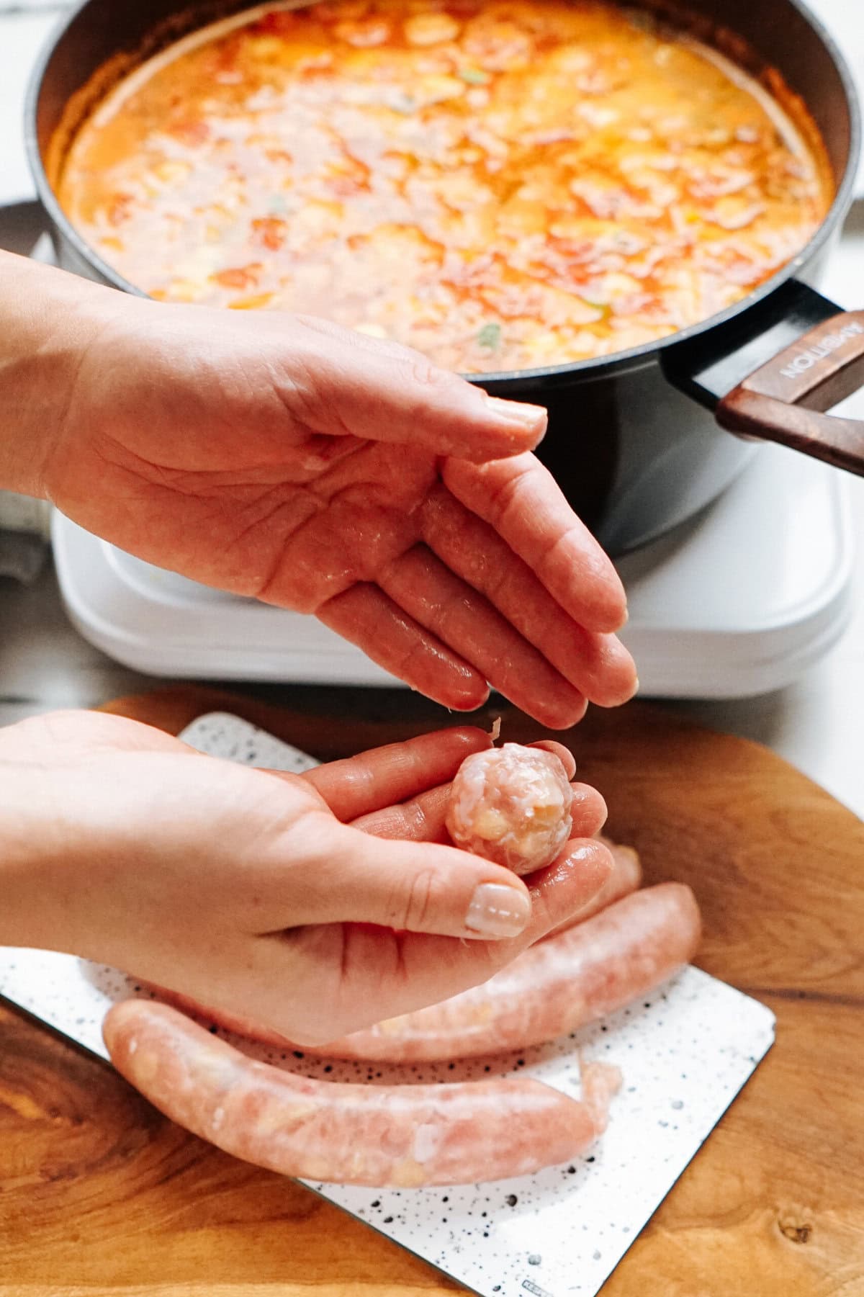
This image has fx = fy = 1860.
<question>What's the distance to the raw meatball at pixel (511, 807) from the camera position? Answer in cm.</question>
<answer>Depth: 49.5 centimetres.</answer>
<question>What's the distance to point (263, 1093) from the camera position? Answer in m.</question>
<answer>Roughly 0.534 metres from the viewpoint.</answer>
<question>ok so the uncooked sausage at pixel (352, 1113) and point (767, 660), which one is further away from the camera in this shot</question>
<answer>Point (767, 660) is the more distant one.</answer>
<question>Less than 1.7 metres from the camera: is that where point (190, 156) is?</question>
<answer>yes</answer>
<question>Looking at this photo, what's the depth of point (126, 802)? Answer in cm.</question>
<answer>46.8 centimetres.</answer>
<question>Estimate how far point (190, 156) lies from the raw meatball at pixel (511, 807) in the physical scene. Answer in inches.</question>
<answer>Best guess: 12.7 inches.</answer>
